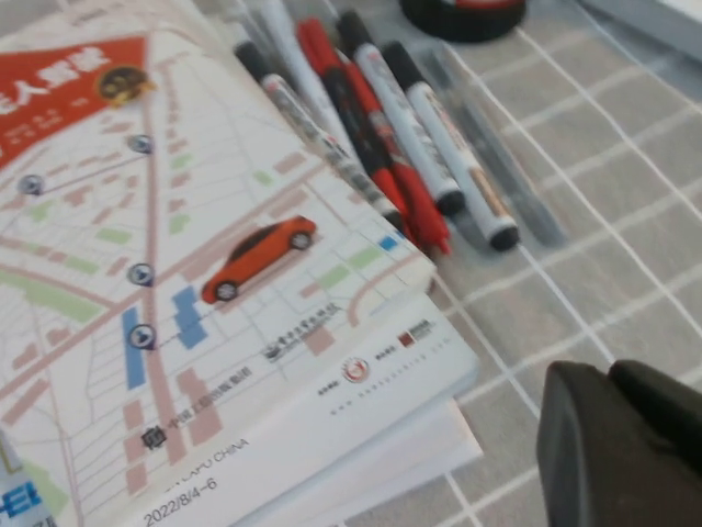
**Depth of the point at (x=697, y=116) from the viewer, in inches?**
The point at (x=697, y=116) sits about 15.0 inches away.

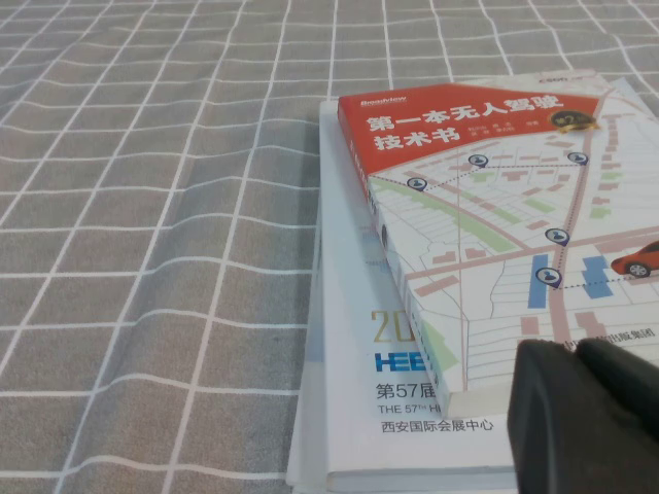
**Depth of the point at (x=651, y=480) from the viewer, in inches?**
The point at (x=651, y=480) sits about 2.4 inches away.

